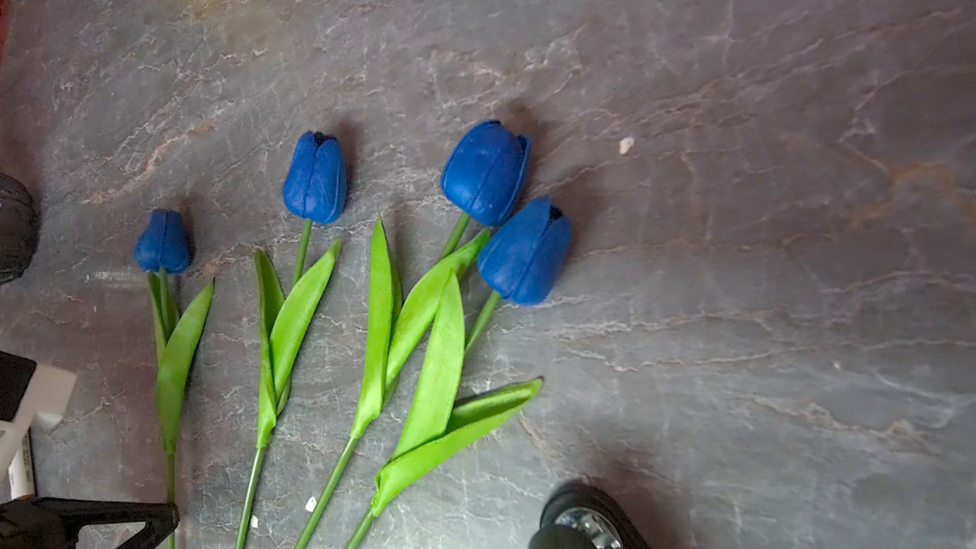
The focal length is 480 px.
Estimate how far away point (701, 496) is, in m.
0.187
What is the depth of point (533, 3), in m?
0.236
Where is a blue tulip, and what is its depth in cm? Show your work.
Location: (316, 180)
Endpoints: (289, 169), (346, 186)
Span in pixels = sqrt((346 - 289)^2 + (186 - 169)^2) = 59 px
Actual span: about 3.1 cm
Distance from the camera = focal length * actual span / span in pixels = 480 * 3.1 / 59 = 25.2 cm
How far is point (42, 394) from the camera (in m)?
0.253
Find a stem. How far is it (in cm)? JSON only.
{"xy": [363, 528], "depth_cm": 25.0}
